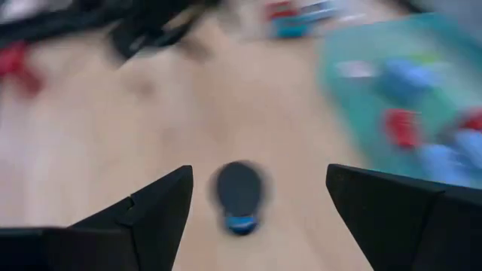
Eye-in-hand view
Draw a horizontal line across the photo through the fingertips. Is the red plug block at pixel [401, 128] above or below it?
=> The red plug block at pixel [401, 128] appears above the fingertips in the photo.
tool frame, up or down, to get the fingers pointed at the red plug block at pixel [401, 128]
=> It's down in the gripper's frame.
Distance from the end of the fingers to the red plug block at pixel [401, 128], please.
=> Estimated at 235 millimetres.
